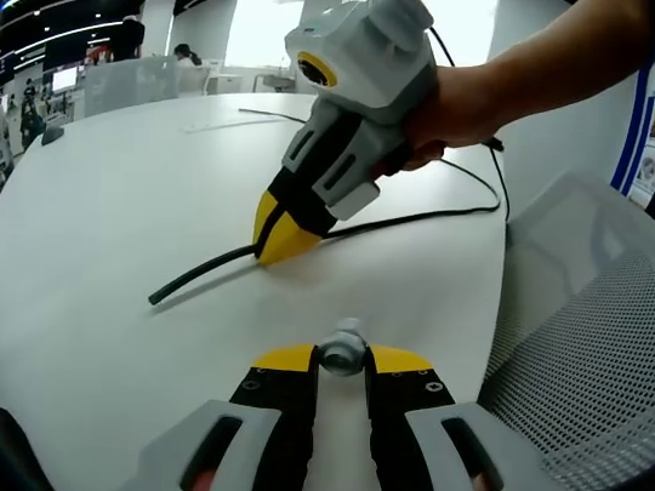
(1) How far apart are the spot at pixel [405, 140] and the spot at pixel [314, 357] in real space, point to point? Measure in centimeters. No need to be exact.
Solution: 13 cm
(2) Give me the depth of the spot at pixel [211, 392]. Measure in centimeters. No need to be exact.
Solution: 11 cm
(3) So how far is the spot at pixel [184, 313] from the spot at pixel [444, 34]? Measure in centimeters. No need to be exact.
Solution: 302 cm
(4) What depth would a depth sensor at the camera report for the spot at pixel [444, 34]? Measure in centimeters. No need to be exact.
Solution: 176 cm
(5) How much greater is the camera distance to the spot at pixel [488, 46] than to the spot at pixel [405, 140]? Measure in centimeters. No need to be exact.
Solution: 142 cm
(6) which of the spot at pixel [314, 357] and the spot at pixel [463, 284] does the camera see from farther away
Solution: the spot at pixel [463, 284]
(7) Less than 20 cm between the lens and the spot at pixel [184, 313]? Yes or no?
Solution: yes
